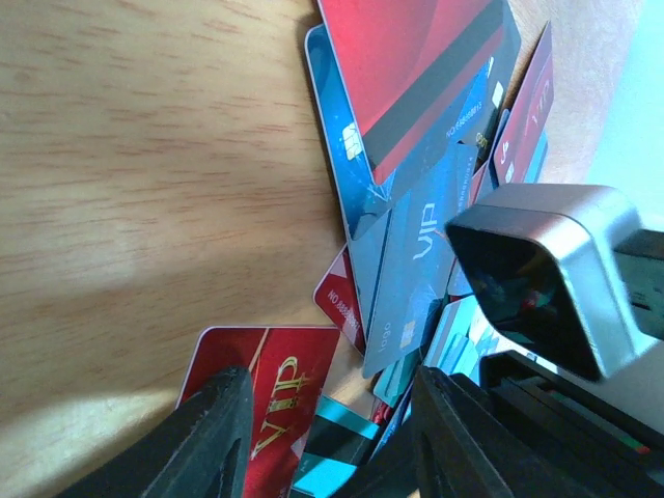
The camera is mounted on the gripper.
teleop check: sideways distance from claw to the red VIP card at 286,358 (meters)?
left 0.012m

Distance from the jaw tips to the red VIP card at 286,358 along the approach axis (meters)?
0.015m

